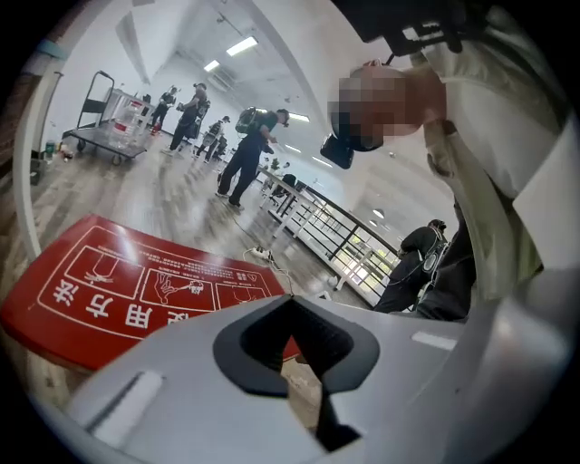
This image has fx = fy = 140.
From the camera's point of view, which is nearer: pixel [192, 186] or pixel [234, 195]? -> Pixel [192, 186]
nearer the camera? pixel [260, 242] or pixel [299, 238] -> Pixel [260, 242]
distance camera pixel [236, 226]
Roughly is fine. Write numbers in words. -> Five feet
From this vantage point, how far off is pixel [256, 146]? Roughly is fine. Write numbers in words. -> Six feet
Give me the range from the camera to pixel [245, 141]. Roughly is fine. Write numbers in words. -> Six feet
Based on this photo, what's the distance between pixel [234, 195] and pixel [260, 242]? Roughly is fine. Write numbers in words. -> Three feet
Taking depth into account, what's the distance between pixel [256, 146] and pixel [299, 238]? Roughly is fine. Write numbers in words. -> Six feet
